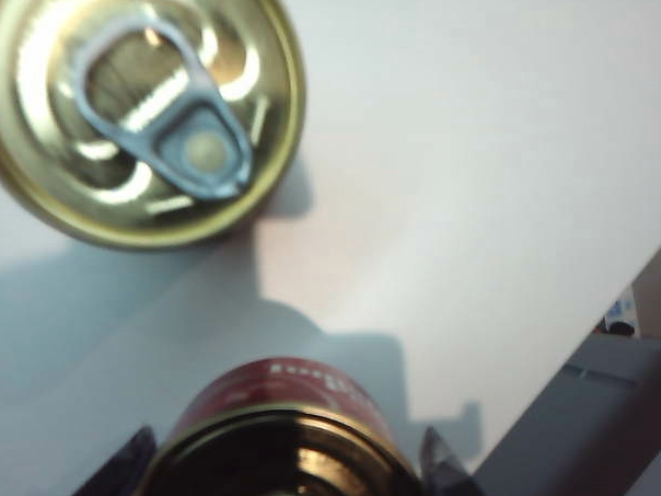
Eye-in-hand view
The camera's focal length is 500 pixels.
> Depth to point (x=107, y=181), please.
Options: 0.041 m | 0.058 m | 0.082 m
0.082 m
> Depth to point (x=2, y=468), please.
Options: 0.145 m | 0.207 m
0.145 m
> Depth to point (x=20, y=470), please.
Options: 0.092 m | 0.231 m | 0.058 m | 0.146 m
0.146 m
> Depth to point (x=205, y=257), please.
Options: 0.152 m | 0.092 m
0.152 m
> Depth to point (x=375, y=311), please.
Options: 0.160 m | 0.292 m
0.160 m
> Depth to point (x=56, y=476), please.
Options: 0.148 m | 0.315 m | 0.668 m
0.148 m
